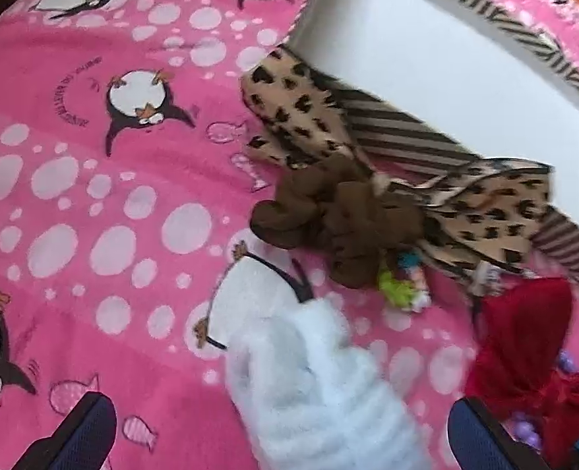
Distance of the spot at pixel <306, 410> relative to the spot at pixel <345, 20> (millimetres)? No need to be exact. 252
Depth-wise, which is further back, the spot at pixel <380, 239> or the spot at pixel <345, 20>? spot at pixel <345, 20>
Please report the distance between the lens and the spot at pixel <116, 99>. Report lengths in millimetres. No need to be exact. 180
